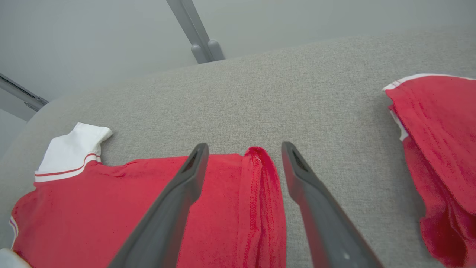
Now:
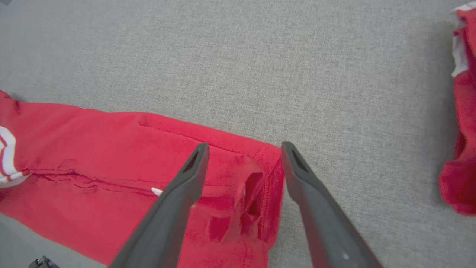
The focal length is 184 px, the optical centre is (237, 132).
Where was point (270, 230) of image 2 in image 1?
out of view
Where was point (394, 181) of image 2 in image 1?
[384, 245]
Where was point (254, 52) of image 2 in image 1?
[239, 146]
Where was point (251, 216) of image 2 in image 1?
out of view
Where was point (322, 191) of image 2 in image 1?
on the gripper
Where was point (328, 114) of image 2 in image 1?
hidden
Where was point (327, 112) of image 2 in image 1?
hidden
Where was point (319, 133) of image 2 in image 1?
hidden
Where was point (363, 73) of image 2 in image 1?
[330, 149]
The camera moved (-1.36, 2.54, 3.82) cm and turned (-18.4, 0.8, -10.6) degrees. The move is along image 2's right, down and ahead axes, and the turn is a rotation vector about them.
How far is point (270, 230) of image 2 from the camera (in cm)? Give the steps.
Same point in image 1: out of view, so can't triangulate
Depth by eye ≈ 14.1 cm
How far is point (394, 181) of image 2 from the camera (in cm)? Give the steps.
Same point in image 1: (384, 245)
Lens distortion: too large to triangulate
Depth by eye ≈ 13.6 cm
